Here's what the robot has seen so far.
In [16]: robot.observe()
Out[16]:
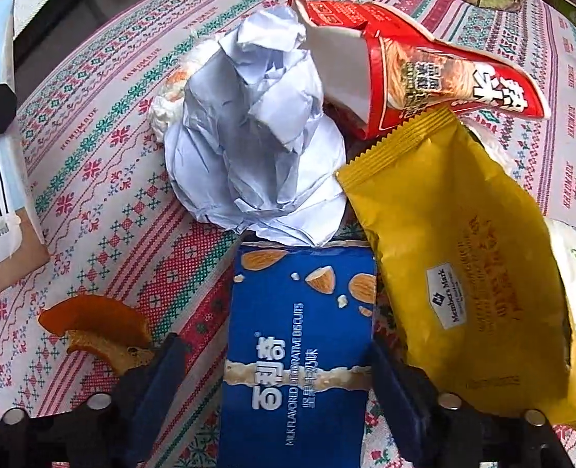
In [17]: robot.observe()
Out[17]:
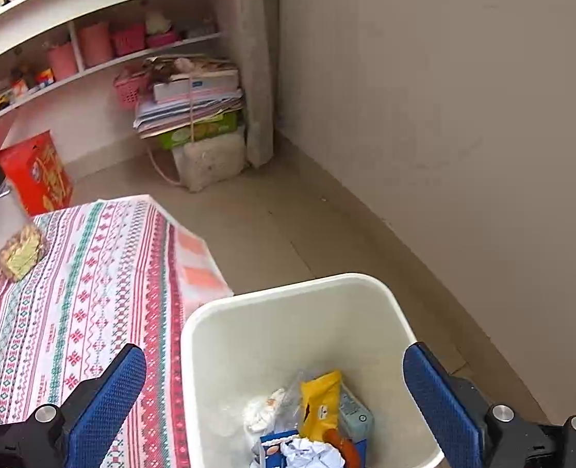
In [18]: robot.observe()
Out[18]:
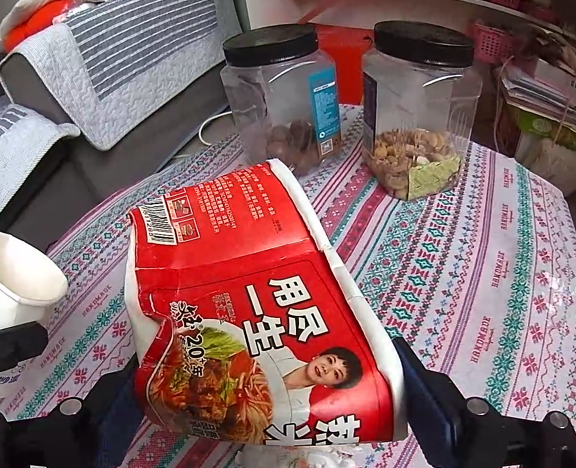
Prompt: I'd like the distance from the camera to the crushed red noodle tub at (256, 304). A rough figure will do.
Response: 12 cm

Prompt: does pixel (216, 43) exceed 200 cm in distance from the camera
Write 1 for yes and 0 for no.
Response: 0

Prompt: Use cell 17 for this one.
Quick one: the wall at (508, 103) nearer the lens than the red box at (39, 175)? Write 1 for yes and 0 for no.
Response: 1

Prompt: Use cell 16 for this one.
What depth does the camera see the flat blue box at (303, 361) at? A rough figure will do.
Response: 11 cm

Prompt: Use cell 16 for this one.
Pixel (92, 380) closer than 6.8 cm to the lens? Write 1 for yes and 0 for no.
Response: 0

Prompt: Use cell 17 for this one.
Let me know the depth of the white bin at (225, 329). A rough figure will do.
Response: 34 cm

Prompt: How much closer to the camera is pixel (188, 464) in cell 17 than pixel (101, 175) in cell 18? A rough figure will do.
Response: 42 cm

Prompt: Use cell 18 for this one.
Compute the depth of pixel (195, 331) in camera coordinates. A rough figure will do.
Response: 11 cm

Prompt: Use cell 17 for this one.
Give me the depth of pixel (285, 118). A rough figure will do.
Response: 97 cm

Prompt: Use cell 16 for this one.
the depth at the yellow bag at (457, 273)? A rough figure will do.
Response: 10 cm

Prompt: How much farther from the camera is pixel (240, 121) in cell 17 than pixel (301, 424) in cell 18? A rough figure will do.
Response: 84 cm

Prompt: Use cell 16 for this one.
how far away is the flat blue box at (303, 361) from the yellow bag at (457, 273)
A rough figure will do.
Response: 6 cm

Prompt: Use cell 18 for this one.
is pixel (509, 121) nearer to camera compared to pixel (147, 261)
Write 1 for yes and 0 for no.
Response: 0

